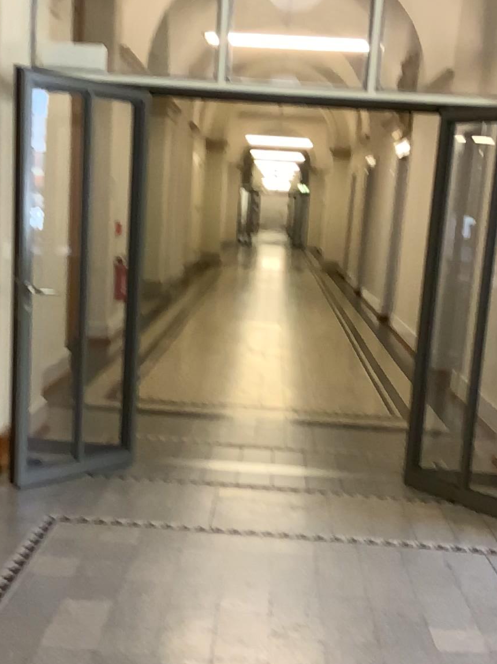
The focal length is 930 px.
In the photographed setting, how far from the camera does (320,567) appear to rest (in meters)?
3.99

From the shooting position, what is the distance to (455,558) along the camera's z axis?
419cm

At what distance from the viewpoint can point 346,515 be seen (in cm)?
469

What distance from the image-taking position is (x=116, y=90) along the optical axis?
4.94m

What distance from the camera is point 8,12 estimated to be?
4.92 m

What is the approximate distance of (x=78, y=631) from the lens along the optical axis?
3239 millimetres

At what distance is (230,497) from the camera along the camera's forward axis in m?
4.84

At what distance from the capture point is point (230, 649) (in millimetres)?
3193

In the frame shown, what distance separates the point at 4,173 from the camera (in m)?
4.86
